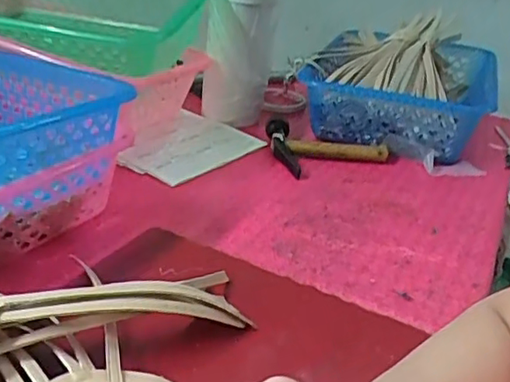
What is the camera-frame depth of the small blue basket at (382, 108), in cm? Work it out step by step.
Opposite edges: (310, 125), (498, 95)
Actual size across the view: about 27.7 cm
Apparent size = sqrt((498 - 310)^2 + (125 - 95)^2) = 190 px
Focal length: about 600 px
Depth = focal length * actual size / apparent size = 600 * 27.7 / 190 = 87.5 cm
